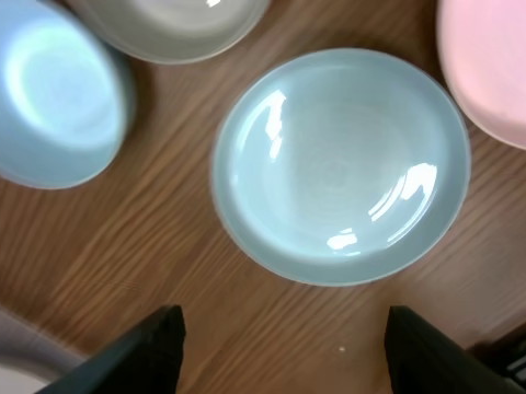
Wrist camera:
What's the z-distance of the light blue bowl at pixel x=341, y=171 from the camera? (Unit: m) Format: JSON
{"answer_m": 0.276}
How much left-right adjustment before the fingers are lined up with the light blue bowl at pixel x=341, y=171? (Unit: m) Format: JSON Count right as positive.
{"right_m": 0.047}
